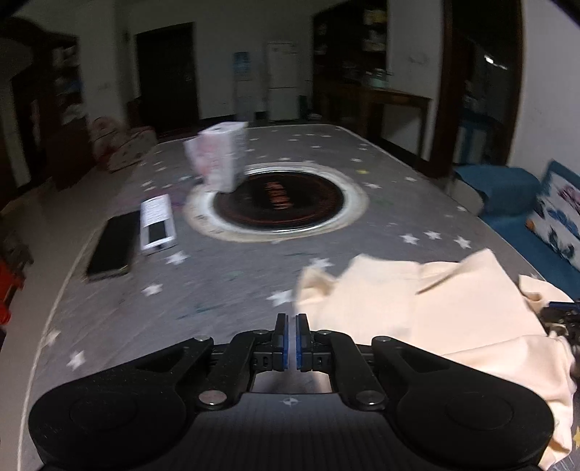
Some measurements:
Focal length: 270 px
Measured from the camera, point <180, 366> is 7.4 cm away.
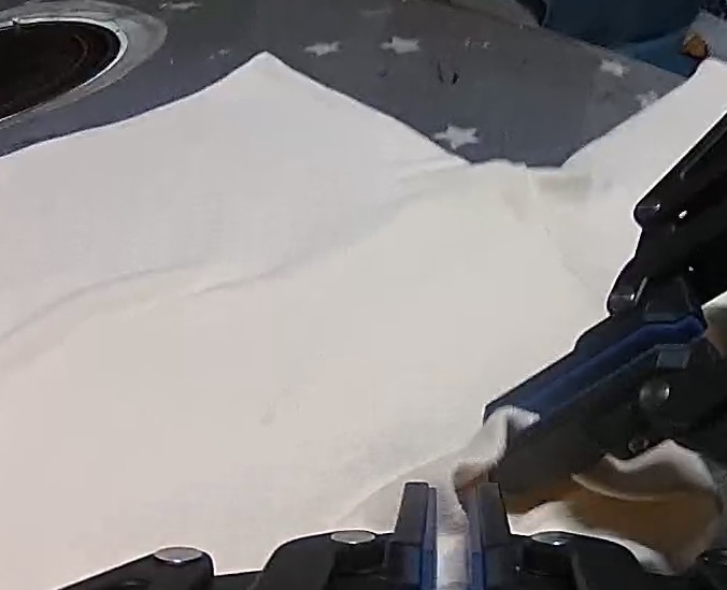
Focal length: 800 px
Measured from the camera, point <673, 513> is 17.8 cm away.
